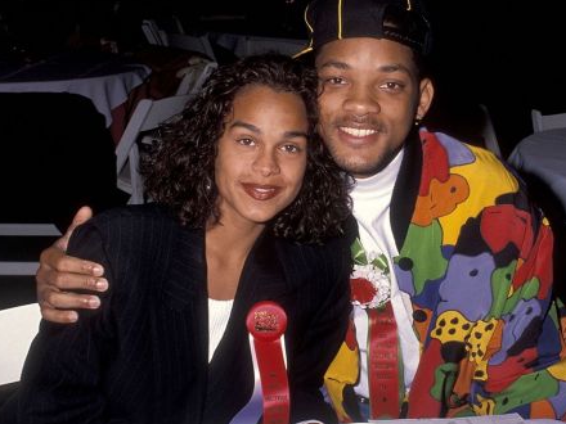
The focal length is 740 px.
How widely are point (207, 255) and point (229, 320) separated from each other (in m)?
0.18

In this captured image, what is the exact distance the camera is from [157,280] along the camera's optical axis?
5.34ft

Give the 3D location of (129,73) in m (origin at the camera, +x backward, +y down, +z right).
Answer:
(-4.56, -0.85, -0.95)

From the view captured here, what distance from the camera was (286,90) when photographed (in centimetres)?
176

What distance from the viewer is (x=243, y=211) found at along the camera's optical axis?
1.72m

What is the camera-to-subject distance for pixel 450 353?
172 cm

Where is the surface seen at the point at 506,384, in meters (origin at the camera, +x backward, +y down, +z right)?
(-1.68, 0.40, 0.51)

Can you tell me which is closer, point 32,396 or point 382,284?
point 32,396

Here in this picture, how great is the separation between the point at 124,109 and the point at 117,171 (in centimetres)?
80

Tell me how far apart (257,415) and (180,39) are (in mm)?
5535

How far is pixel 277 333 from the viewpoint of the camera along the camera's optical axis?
1707 millimetres

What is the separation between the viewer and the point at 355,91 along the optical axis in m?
1.85

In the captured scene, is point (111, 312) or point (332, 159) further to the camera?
point (332, 159)

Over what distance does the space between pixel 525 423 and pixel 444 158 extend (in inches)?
31.4

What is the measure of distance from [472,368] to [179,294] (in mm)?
709

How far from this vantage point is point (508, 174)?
1862 mm

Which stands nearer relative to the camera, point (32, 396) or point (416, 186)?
point (32, 396)

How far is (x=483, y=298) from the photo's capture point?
1.71m

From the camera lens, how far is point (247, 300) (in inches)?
67.8

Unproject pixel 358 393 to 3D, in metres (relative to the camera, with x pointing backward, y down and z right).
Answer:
(-1.90, 0.47, 0.19)

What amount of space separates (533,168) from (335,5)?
72.3 inches
